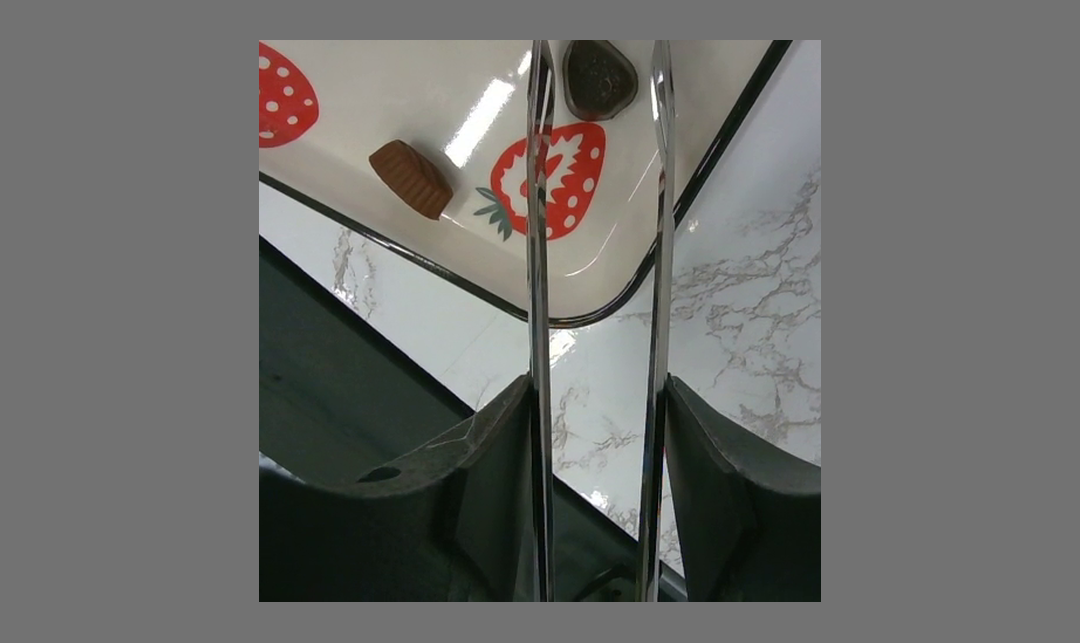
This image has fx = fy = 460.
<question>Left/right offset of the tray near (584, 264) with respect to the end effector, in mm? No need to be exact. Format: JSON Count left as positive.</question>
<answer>{"left_mm": 7}</answer>
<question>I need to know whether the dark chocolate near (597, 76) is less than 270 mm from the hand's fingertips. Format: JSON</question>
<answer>{"result": true}</answer>
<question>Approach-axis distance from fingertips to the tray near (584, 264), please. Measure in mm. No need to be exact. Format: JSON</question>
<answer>{"result_mm": 84}</answer>
